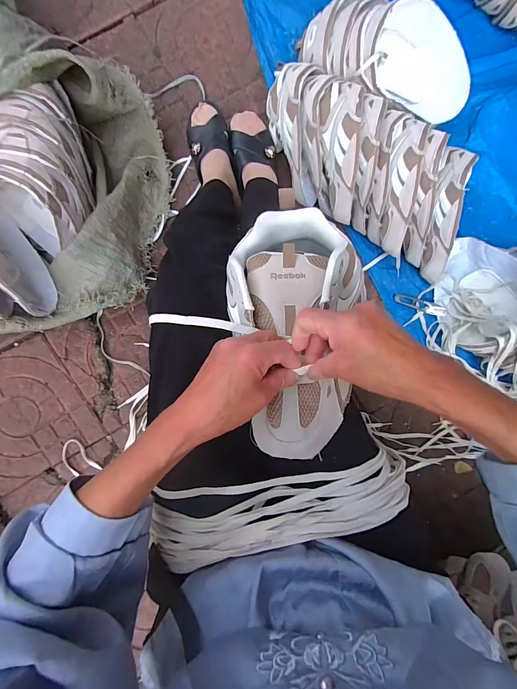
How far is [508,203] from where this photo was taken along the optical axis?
0.721 meters

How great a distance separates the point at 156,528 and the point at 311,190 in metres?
0.668

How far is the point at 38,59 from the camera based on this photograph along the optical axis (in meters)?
0.508

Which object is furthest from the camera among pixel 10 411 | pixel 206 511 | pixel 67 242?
pixel 10 411

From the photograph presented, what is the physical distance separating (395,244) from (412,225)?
0.051m

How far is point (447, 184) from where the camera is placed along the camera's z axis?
59.1cm

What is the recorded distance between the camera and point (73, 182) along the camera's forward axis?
22.46 inches

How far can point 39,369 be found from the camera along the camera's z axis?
0.680 metres

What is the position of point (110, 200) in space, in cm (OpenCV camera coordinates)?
(-27.8, -27.0, 62.0)

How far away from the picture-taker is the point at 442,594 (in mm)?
320

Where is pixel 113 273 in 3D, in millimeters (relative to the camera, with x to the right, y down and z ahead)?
(-276, -136, 629)

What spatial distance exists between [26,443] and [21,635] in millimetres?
577

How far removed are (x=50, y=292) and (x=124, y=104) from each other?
39.2cm

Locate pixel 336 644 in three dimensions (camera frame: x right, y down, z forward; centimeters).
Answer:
(5.8, 22.4, 24.6)

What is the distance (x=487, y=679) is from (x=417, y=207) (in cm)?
64.1

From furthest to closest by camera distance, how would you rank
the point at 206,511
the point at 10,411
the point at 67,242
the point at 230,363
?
the point at 10,411, the point at 67,242, the point at 206,511, the point at 230,363

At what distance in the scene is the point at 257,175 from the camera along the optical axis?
0.625 metres

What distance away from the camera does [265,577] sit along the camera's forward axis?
310 mm

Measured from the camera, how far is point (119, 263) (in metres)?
0.633

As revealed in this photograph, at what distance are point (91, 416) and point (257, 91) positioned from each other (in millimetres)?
790

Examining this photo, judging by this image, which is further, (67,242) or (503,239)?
(503,239)

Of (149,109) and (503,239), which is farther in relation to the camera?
(503,239)

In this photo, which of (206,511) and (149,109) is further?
(149,109)
